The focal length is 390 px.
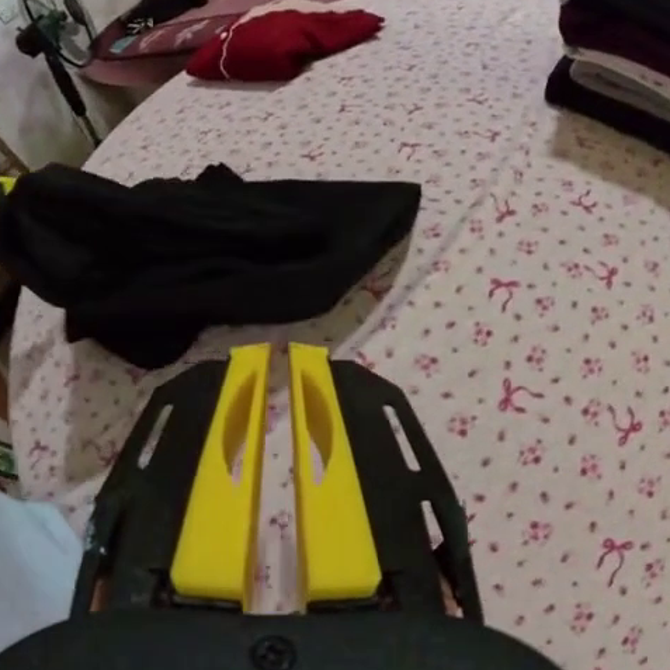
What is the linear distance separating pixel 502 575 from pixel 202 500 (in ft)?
0.733

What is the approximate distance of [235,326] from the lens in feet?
1.059

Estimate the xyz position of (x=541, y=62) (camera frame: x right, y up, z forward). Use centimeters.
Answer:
(32.1, 39.7, 47.1)

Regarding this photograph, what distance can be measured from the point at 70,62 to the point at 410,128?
4.578 ft

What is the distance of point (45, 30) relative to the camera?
85.4 cm

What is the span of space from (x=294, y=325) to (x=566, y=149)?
35.5 centimetres

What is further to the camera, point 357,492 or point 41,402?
point 41,402

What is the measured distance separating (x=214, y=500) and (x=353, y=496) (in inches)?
1.07

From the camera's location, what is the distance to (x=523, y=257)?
31.6 cm

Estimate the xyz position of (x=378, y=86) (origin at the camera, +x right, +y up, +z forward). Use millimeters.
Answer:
(71, 342, 491)

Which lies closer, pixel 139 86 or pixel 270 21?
pixel 270 21

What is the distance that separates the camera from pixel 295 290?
0.985 feet

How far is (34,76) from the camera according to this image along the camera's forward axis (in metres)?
1.161

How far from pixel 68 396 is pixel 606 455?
0.466 m

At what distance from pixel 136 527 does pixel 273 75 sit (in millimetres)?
666

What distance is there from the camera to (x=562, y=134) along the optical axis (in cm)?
38.7

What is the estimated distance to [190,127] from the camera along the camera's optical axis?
1.760 feet

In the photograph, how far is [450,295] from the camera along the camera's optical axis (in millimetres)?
310

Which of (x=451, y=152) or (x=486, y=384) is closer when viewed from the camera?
(x=486, y=384)

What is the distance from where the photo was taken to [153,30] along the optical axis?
1.231 metres

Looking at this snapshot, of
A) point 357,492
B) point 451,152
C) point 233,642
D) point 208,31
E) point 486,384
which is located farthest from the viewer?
point 208,31

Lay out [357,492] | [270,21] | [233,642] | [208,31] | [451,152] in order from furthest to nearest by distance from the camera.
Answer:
[208,31]
[270,21]
[451,152]
[357,492]
[233,642]

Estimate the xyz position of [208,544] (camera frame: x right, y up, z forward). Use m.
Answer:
(-0.021, -0.037, 0.061)
